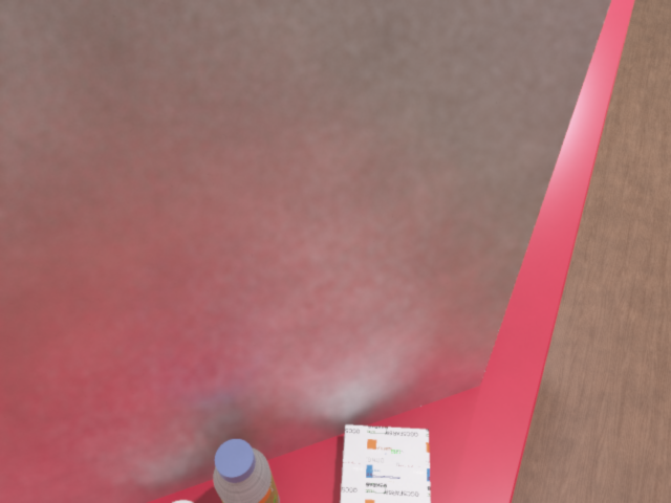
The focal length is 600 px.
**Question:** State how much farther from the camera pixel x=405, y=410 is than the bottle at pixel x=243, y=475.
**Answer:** 150 millimetres

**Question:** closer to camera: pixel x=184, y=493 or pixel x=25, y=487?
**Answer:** pixel x=25, y=487

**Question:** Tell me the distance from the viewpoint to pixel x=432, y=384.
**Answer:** 583 millimetres

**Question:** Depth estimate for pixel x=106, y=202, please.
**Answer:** 288 millimetres

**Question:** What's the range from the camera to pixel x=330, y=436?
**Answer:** 594 millimetres

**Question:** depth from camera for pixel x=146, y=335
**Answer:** 375 millimetres

